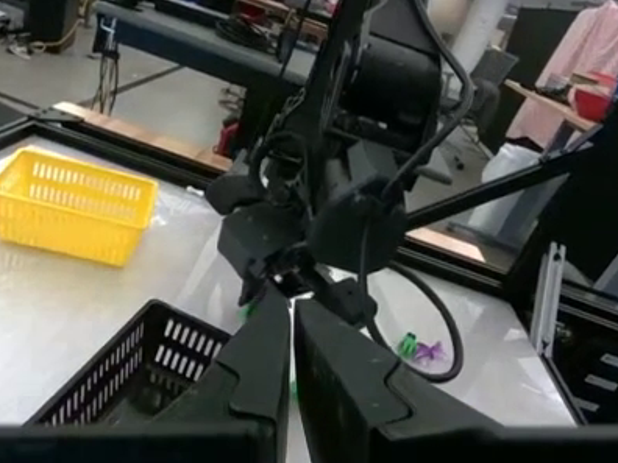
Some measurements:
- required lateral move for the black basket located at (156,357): Left.
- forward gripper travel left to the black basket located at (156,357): 0.243 m.
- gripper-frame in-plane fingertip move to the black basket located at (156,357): Left 0.082 m / down 0.173 m.
